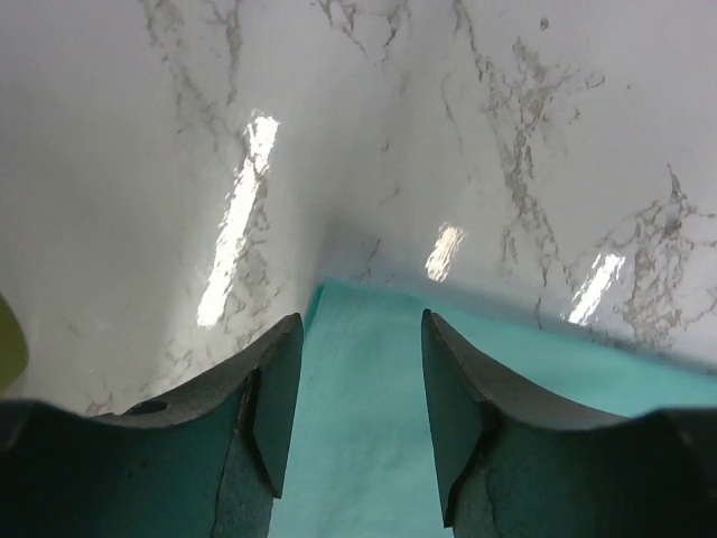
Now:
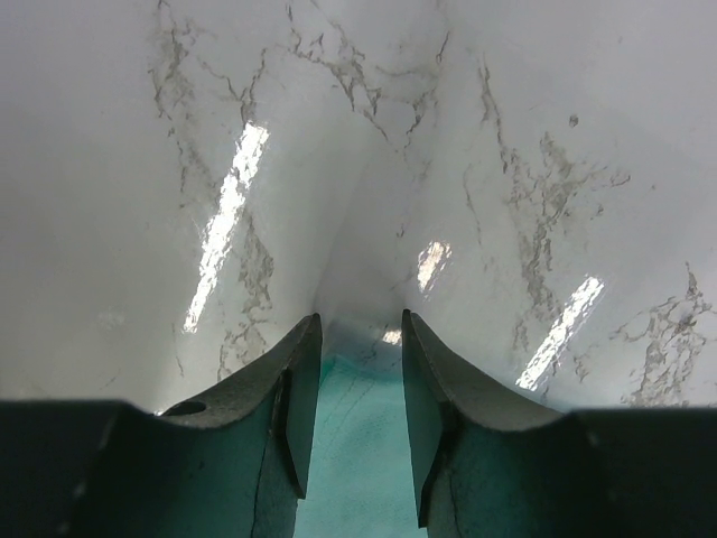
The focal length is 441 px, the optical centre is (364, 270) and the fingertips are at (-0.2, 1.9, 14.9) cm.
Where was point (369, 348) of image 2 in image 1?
[363, 266]
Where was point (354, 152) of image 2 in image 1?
[335, 70]
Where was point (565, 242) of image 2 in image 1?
[545, 148]
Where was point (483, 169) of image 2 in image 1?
[459, 78]
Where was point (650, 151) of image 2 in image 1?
[621, 51]
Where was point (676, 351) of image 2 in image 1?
[664, 257]
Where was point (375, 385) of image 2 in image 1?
[372, 300]
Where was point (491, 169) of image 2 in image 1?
[467, 78]
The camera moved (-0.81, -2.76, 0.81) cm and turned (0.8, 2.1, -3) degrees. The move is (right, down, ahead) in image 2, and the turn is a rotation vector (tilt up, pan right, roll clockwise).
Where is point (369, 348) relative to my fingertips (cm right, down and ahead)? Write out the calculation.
In image 1: (363, 266)
Lens distortion: small
With the camera's turn undone = (363, 266) rotated by (-0.8, -2.1, 3) degrees = (347, 272)
Shift in y = 272 - 348 = -76 px
Pixels from centre = 272 - 270 = 2 px
Depth = (focal length * move down - pixels from centre * move ahead) / shift = (441 * (-2.76) - 2 * 0.81) / (-76) = (-1217.16 - 1.62) / (-76) = -1218.78 / (-76) = 16.0 cm
Right of the camera = (x - centre x) * depth / focal length = (369 - 364) * 16.0 / 441 = 0.2 cm
Down from the camera = (y - centre y) * depth / focal length = (348 - 270) * 16.0 / 441 = 2.8 cm
Offset = (right, down, depth) - fingertips = (0.2, 2.8, 16.0) - (-0.2, 1.9, 14.9) = (0.4, 0.9, 1.1) cm
Between the fingers? maybe
